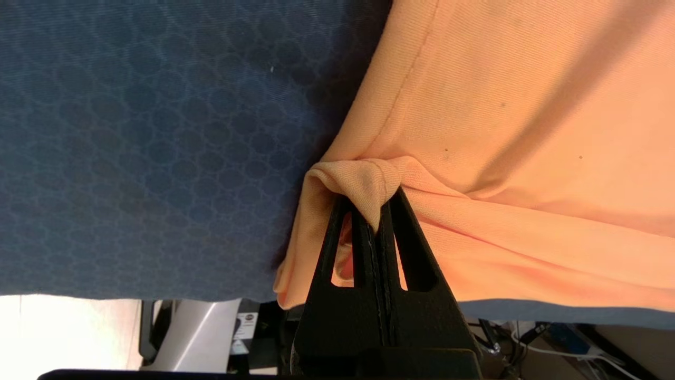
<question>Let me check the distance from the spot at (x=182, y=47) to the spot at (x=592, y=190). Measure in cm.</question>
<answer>about 18.3 centimeters</answer>
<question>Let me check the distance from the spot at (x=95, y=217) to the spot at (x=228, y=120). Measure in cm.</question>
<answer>about 5.1 centimeters</answer>
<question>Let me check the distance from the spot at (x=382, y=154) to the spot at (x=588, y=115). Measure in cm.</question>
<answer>about 8.8 centimeters</answer>
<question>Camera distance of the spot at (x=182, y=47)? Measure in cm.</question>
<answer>about 8.4 centimeters</answer>
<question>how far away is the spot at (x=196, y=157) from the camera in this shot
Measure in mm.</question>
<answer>about 98 millimeters</answer>
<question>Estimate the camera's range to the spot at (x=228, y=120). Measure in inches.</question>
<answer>about 3.8 inches</answer>
